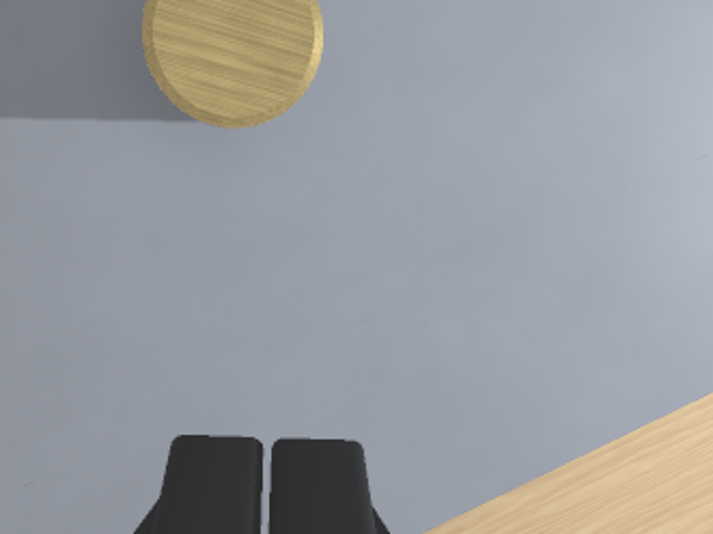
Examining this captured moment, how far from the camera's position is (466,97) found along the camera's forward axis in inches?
18.25

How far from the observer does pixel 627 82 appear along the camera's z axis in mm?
480

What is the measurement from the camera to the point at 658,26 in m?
0.477

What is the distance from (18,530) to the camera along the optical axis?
457mm

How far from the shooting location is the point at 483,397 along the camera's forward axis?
0.497 meters

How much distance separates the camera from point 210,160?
443 mm

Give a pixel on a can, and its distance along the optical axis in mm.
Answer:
[231, 33], 317 mm

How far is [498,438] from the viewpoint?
50.3 centimetres

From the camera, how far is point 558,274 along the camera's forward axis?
1.614ft
